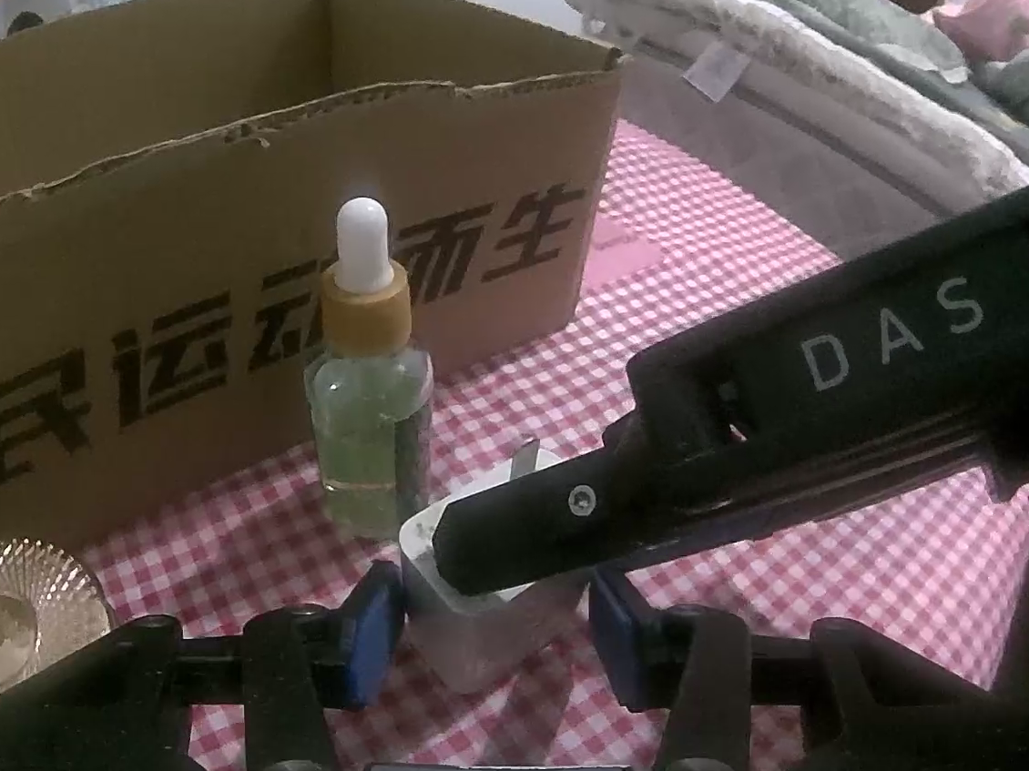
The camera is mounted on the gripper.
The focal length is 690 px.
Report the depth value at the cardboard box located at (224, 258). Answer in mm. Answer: 145 millimeters
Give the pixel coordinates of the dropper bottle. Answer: (370, 412)
